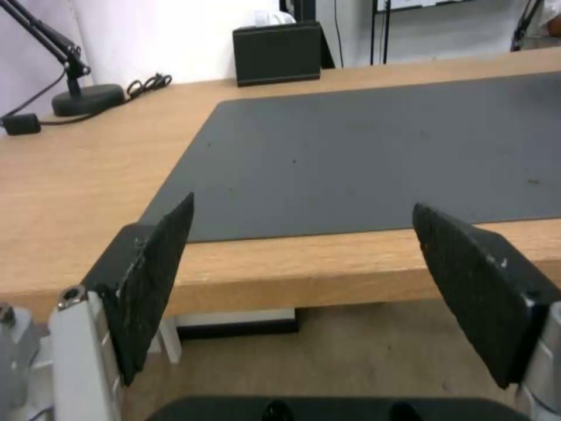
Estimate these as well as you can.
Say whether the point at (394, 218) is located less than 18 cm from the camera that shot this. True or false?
false
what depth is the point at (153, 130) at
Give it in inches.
18.6
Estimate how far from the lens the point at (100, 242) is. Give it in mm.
242
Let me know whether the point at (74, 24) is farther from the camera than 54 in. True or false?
false
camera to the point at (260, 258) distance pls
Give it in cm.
21.4
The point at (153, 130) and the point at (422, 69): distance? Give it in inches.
23.3
